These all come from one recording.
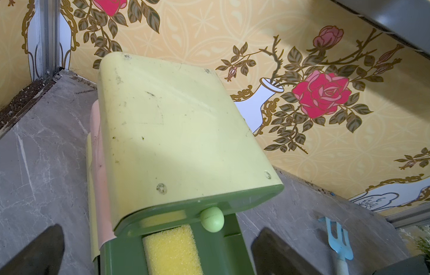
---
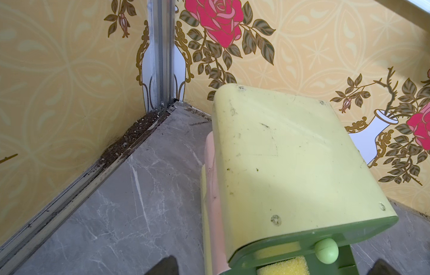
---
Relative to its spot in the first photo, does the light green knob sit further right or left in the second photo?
right

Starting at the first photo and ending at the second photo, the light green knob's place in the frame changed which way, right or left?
right

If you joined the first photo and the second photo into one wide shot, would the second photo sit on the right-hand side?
no

